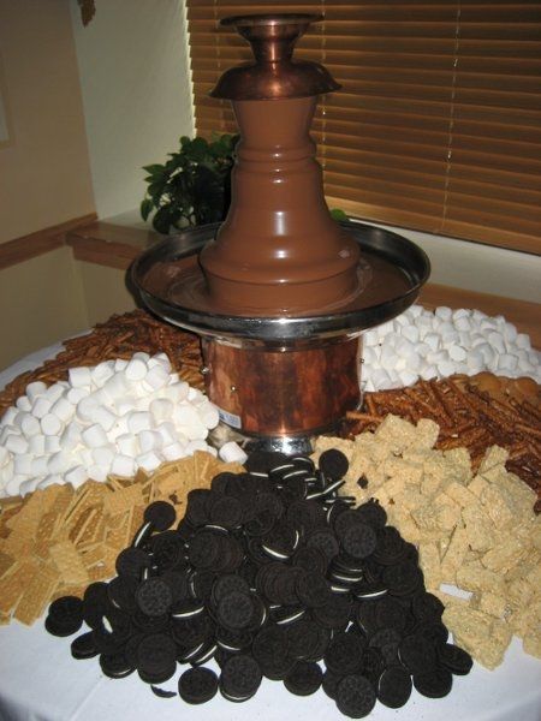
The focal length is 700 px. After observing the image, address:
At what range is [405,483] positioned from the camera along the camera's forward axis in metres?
1.34

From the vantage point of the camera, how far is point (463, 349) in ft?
5.81

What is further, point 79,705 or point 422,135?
point 422,135

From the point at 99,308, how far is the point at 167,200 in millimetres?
588

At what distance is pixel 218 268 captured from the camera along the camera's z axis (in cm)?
137

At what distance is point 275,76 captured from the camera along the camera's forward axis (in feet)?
3.99

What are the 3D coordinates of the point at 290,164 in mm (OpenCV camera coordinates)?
(37, -368, 1308)

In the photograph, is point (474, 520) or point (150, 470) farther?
point (150, 470)

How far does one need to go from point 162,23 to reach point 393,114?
115cm

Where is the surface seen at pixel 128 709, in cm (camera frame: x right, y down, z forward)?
(-21, 52, 104)

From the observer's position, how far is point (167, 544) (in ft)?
4.05

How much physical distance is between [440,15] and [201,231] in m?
1.27

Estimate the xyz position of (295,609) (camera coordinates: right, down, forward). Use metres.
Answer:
(0.04, 0.41, 1.14)

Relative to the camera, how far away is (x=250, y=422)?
1495 mm

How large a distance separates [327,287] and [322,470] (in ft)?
1.17

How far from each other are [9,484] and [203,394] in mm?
467

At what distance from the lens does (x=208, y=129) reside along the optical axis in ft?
10.7

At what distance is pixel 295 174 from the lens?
1.31 meters

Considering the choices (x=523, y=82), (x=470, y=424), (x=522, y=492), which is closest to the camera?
(x=522, y=492)

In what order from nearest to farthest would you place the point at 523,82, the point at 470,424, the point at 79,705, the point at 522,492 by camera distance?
1. the point at 79,705
2. the point at 522,492
3. the point at 470,424
4. the point at 523,82

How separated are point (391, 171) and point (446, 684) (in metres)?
2.12

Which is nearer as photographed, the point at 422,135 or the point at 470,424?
the point at 470,424

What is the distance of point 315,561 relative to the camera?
117cm
